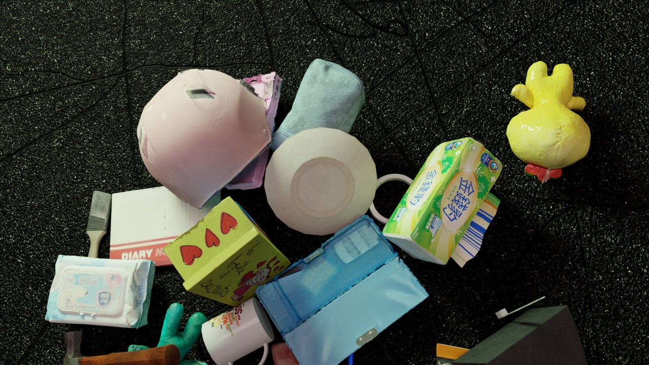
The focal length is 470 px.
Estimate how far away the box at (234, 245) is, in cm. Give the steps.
Opposite edges: (186, 290), (260, 228)
Physical size: about 14.7 cm
Size in pixels = sqrt((260 - 186)^2 + (290 - 228)^2) = 97 px
Depth = focal length * physical size / size in pixels = 470 * 14.7 / 97 = 71.2 cm
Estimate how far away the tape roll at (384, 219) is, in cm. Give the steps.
Opposite edges: (403, 174), (375, 219)
Physical size: about 9.1 cm
Size in pixels = sqrt((403 - 375)^2 + (219 - 174)^2) = 53 px
Depth = focal length * physical size / size in pixels = 470 * 9.1 / 53 = 80.7 cm
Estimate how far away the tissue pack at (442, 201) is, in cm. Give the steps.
Opposite edges: (480, 142), (409, 255)
Physical size: about 21.4 cm
Size in pixels = sqrt((480 - 409)^2 + (255 - 142)^2) = 133 px
Depth = focal length * physical size / size in pixels = 470 * 21.4 / 133 = 75.6 cm
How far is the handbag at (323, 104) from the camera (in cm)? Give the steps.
Opposite edges: (321, 59), (273, 150)
Physical size: about 18.0 cm
Size in pixels = sqrt((321 - 273)^2 + (150 - 59)^2) = 103 px
Depth = focal length * physical size / size in pixels = 470 * 18.0 / 103 = 82.1 cm
